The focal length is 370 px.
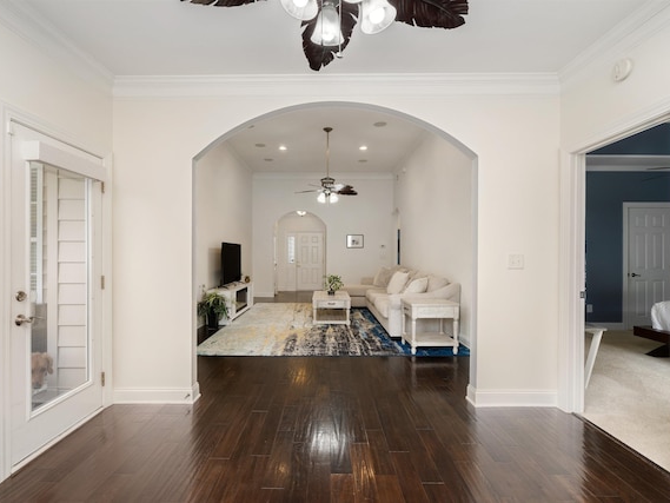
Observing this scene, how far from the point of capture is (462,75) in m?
3.16

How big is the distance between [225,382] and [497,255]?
9.20 feet

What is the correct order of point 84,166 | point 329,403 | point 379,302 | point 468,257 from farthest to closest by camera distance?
point 379,302
point 468,257
point 329,403
point 84,166

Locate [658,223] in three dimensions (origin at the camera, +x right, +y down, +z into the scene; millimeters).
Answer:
(5537, -484, 6582)

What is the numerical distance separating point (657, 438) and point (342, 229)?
25.6ft

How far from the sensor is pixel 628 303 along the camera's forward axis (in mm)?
6521

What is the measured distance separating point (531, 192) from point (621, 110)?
0.83m

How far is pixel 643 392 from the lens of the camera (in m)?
3.53

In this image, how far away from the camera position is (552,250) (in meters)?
3.23

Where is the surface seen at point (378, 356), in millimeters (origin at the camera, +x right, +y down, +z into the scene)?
(526, 1282, 4566)

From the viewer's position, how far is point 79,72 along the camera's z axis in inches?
107

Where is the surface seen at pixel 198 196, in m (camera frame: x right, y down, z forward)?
(-2.09, -0.84, 5.58)

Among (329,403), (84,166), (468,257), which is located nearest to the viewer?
(84,166)

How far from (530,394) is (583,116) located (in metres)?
2.29

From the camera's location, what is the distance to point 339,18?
1.65 meters

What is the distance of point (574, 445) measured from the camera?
2.58m

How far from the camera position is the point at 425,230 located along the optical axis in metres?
6.94

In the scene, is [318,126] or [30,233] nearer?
[30,233]

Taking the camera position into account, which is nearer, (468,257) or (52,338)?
(52,338)

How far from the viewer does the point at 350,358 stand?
14.6 ft

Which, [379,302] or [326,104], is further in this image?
[379,302]

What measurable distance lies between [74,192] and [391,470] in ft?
9.57

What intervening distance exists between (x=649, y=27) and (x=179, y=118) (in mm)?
3378
